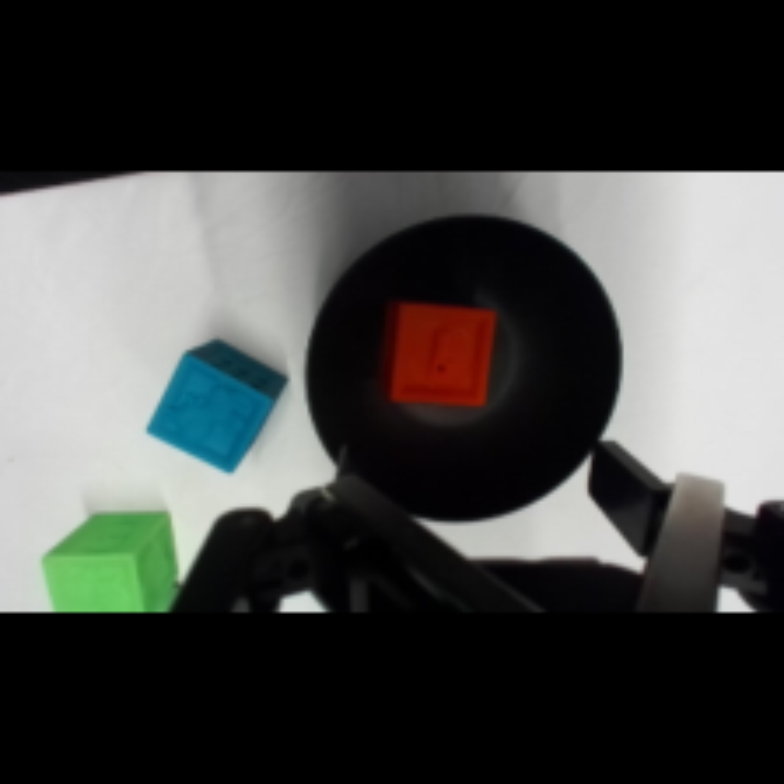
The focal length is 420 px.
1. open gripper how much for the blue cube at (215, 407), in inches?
Roughly 2.1 in.
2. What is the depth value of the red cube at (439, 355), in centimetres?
Roughly 23.1 cm.
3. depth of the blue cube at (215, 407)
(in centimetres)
Roughly 24.5 cm.
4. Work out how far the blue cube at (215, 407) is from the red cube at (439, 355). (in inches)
Roughly 5.2 in.
